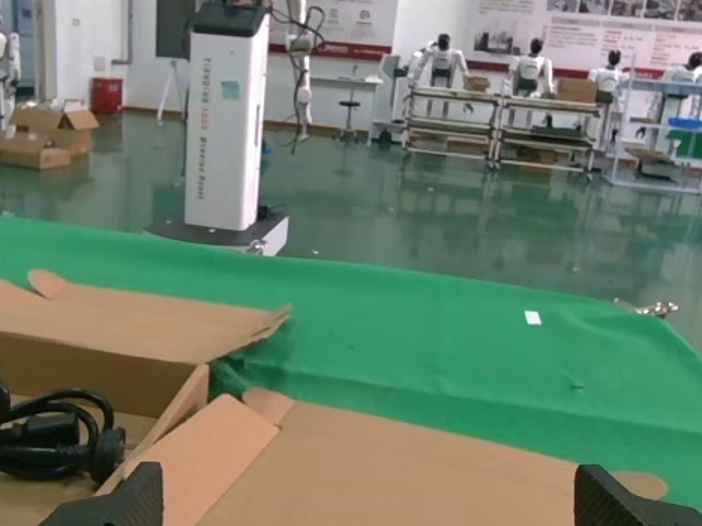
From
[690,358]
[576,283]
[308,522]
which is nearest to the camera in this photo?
[308,522]

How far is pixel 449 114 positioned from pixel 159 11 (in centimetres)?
330.4

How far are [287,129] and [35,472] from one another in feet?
19.768

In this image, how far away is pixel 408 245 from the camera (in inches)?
137.27

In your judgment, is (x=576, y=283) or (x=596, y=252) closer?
(x=576, y=283)

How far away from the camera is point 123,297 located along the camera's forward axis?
0.654 metres

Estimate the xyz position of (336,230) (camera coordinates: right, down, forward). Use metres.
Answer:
(-0.090, -0.206, 3.641)

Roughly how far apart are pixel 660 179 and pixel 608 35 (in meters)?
1.545

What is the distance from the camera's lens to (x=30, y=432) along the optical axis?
0.377m

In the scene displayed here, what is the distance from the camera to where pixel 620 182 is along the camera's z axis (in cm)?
559.4

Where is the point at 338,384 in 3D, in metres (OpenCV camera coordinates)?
(-0.012, 0.108, 0.533)

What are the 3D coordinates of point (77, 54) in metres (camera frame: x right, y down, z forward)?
(-2.959, -2.252, 6.093)

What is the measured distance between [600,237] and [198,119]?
9.168 ft

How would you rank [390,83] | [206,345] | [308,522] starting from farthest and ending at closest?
[390,83] → [206,345] → [308,522]

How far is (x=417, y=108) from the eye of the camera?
5.941 metres

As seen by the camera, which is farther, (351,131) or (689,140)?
(351,131)

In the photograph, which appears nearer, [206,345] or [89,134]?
[206,345]

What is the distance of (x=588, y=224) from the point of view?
422.3 cm

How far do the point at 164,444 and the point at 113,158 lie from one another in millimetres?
4996

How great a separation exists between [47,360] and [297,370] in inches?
8.38

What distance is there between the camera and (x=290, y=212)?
391.7 cm

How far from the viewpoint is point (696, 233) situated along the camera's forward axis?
13.945ft

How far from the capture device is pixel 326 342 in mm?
607
